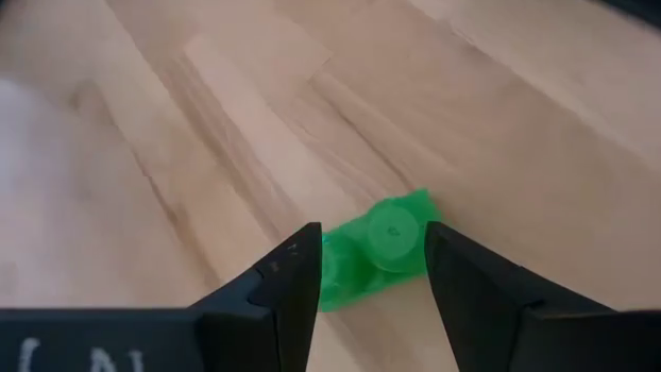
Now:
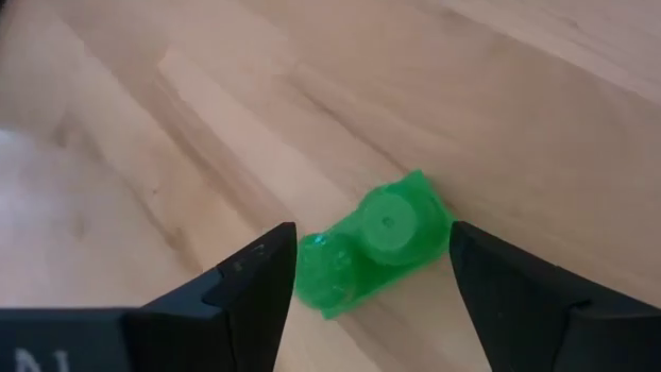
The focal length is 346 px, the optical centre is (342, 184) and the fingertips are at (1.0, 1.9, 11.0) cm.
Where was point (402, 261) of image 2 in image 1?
[399, 269]
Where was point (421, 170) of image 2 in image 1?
[427, 189]
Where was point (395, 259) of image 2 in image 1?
[394, 266]
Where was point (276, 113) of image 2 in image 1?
[296, 113]
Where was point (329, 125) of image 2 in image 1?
[346, 133]
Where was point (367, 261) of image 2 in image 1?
[366, 264]
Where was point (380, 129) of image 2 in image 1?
[394, 144]
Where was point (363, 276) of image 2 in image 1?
[360, 277]
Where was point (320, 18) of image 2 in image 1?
[351, 31]
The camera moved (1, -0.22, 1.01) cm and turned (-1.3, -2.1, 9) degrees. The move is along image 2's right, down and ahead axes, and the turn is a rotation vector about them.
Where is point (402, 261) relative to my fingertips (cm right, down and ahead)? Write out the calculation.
Same point in image 1: (399, 269)
Lens distortion: small
With the camera's turn undone = (399, 269) rotated by (1.3, 2.1, -9) degrees = (424, 250)
Parallax in x = 424 − 402 = 22 px
Pixels from centre = 424 − 342 = 82 px
Depth = (focal length × move right − pixels from centre × move ahead) / parallax = (346 × 1 − 82 × 1.01) / 22 = (346 − 82.82) / 22 = 263.18 / 22 = 12.0 cm
Right of the camera = (x − centre x) × depth / focal length = (402 − 342) × 12.0 / 346 = 2.1 cm
Down from the camera = (y − centre y) × depth / focal length = (261 − 184) × 12.0 / 346 = 2.7 cm
From the fingertips = (right, down, depth) − fingertips = (2.1, 2.7, 12.0) − (1.0, 1.9, 11.0) = (1.1, 0.8, 1.0) cm
Is that point where the fingertips would close? maybe
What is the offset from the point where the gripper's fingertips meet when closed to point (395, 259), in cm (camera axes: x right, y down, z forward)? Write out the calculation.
Same point in image 1: (394, 266)
Lens distortion: small
With the camera's turn undone = (394, 266) rotated by (1.3, 2.1, -9) degrees = (418, 248)
Parallax in x = 418 − 395 = 23 px
Pixels from centre = 418 − 342 = 76 px
Depth = (focal length × move right − pixels from centre × move ahead) / parallax = (346 × 1 − 76 × 1.01) / 23 = (346 − 76.76) / 23 = 269.24 / 23 = 11.7 cm
Right of the camera = (x − centre x) × depth / focal length = (395 − 342) × 11.7 / 346 = 1.8 cm
Down from the camera = (y − centre y) × depth / focal length = (259 − 184) × 11.7 / 346 = 2.5 cm
From the fingertips = (right, down, depth) − fingertips = (1.8, 2.5, 11.7) − (1.0, 1.9, 11.0) = (0.8, 0.6, 0.7) cm
Is that point where the fingertips would close? yes
